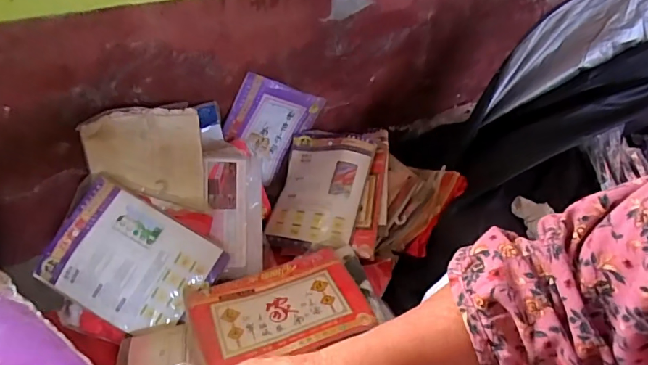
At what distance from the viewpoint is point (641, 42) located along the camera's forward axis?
883 millimetres

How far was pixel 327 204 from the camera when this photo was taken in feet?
3.10

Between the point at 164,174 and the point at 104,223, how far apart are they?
0.13 meters

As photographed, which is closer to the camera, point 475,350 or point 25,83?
point 475,350

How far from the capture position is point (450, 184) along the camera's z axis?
0.87 meters

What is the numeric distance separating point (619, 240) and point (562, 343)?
0.244 ft

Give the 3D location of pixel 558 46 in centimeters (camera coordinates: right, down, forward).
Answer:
(49.7, -28.8, 93.7)

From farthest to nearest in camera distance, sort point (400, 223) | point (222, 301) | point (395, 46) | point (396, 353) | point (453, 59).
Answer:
point (453, 59)
point (395, 46)
point (400, 223)
point (222, 301)
point (396, 353)

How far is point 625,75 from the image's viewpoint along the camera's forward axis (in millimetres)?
897

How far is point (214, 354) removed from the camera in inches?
26.07

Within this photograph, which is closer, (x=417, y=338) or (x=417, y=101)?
(x=417, y=338)

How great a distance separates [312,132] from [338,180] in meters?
0.15

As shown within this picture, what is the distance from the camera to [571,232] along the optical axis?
30.0 centimetres

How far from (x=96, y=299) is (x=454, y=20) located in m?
1.03

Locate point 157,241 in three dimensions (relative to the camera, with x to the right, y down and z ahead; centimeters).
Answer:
(-29.6, 10.4, 79.0)

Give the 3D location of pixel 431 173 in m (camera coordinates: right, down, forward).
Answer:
(0.235, -0.021, 0.965)

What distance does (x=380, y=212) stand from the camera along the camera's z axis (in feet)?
3.09

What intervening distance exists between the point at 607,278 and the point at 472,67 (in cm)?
110.1

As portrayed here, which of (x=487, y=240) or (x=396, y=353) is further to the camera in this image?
(x=487, y=240)

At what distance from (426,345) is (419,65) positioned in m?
0.99

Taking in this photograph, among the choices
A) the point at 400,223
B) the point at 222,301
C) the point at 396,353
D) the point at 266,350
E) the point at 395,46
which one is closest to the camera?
the point at 396,353

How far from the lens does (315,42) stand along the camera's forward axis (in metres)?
0.93

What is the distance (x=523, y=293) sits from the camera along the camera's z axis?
0.30 m
